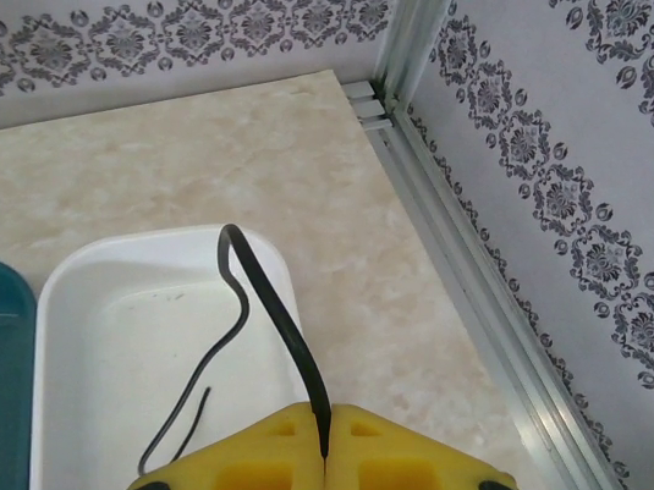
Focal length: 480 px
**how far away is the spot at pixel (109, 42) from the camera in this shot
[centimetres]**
40.6 centimetres

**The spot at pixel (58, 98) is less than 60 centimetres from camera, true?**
yes

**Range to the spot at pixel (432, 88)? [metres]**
0.521 metres

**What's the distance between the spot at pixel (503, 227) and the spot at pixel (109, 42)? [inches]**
15.5 inches

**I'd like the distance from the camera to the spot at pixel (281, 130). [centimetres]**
48.1 centimetres

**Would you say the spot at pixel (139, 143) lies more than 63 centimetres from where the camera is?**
no

